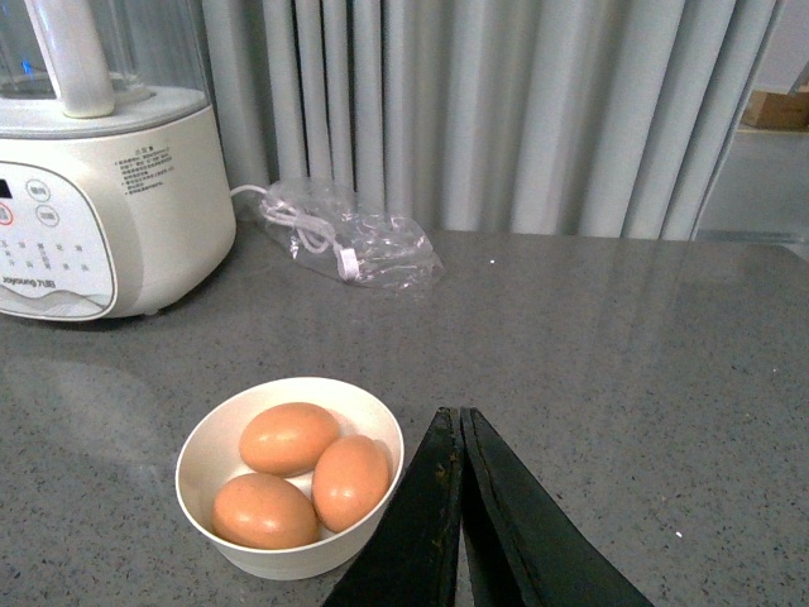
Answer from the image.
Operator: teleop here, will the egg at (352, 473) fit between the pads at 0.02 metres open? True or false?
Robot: False.
